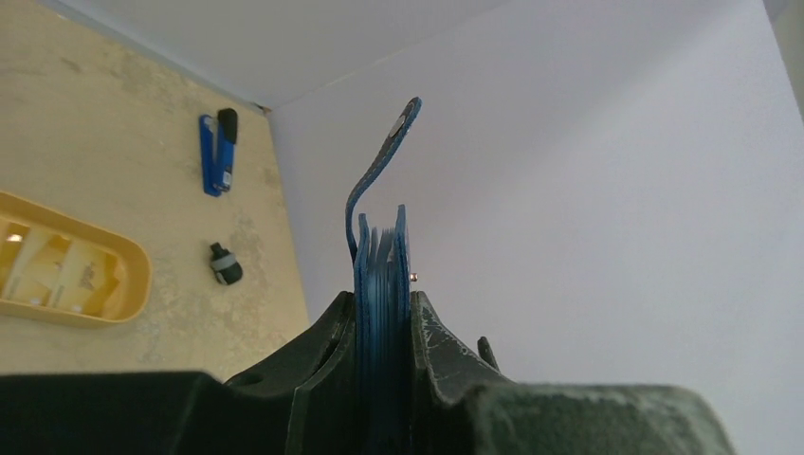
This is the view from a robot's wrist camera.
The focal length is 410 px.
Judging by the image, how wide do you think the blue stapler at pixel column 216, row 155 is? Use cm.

Around 5.6 cm.

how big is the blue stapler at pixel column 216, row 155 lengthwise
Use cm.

Around 14.4 cm.

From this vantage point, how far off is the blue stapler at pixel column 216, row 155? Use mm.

Around 670 mm.

